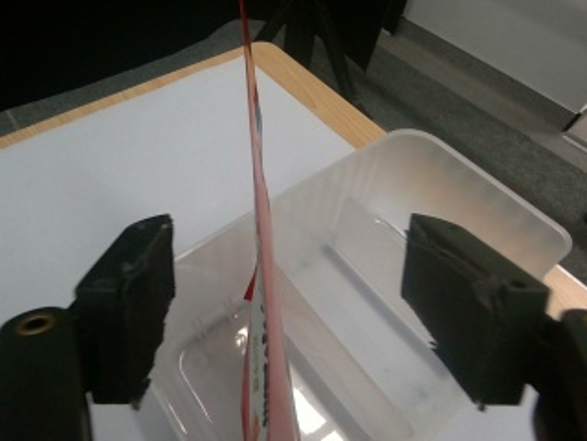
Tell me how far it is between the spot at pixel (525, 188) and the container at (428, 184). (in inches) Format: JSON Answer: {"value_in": 46.8}
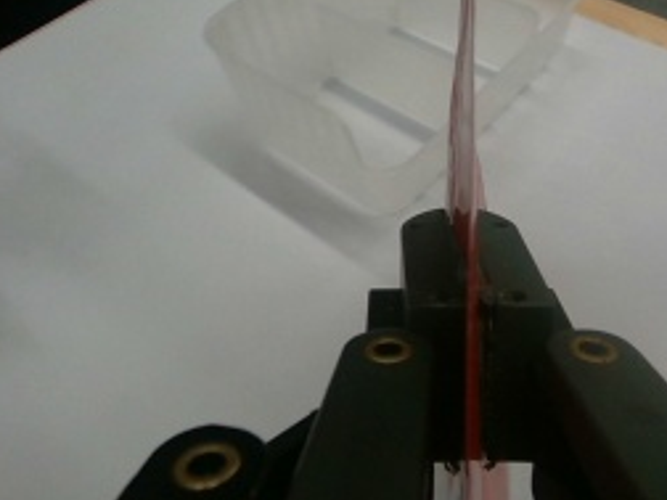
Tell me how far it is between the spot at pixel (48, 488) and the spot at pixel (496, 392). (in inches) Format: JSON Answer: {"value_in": 11.6}
